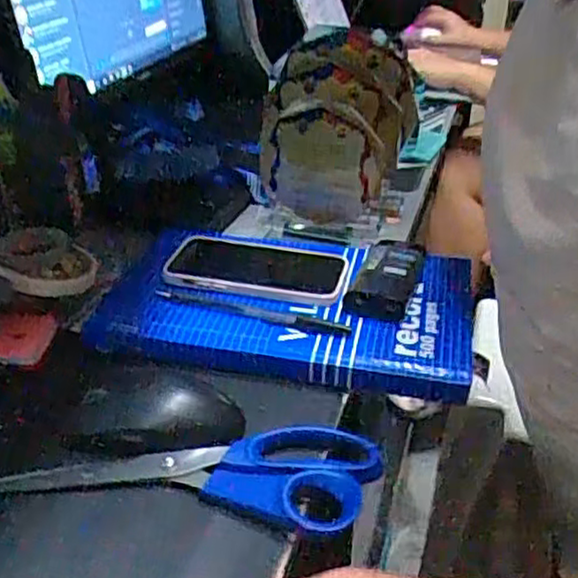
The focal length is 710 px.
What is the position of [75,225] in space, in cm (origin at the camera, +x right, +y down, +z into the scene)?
(-19.6, -5.8, 65.3)

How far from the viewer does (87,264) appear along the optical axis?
609 mm

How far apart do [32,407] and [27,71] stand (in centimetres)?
34.4

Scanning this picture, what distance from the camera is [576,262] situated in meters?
0.385

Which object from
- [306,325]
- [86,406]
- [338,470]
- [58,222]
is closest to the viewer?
[338,470]

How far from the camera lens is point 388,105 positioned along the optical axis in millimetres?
717

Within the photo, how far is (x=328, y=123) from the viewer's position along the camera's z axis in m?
0.631

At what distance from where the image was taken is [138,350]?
0.515 metres

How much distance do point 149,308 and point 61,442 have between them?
14.1cm

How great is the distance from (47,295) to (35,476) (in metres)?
0.183

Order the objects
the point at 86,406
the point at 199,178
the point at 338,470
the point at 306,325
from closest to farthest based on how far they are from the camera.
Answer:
the point at 338,470
the point at 86,406
the point at 306,325
the point at 199,178

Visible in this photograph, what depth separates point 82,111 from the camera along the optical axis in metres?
0.708

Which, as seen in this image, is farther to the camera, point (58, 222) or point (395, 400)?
point (58, 222)

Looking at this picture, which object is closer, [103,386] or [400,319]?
[103,386]

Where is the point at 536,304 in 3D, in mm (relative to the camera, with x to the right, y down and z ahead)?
(147, 9, 421)

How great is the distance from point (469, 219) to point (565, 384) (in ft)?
2.638

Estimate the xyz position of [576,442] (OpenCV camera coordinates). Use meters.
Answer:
(0.173, 0.092, 0.425)

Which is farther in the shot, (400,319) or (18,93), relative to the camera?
(18,93)

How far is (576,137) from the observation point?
381 mm

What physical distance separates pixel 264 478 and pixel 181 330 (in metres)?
0.156

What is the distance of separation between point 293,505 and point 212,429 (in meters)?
0.084

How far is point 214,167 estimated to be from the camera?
0.779 m

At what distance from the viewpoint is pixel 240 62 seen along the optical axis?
1157 mm
